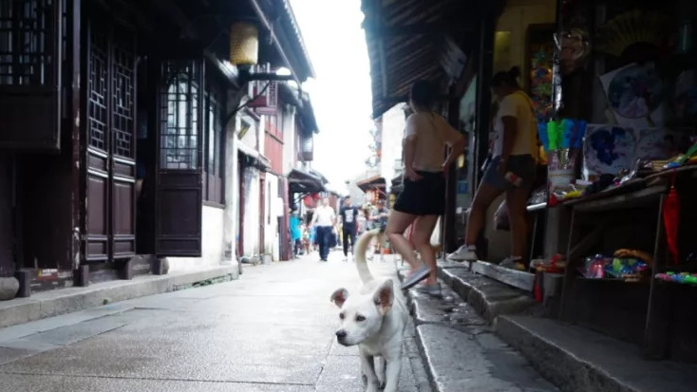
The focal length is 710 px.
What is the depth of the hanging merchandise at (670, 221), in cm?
279.3
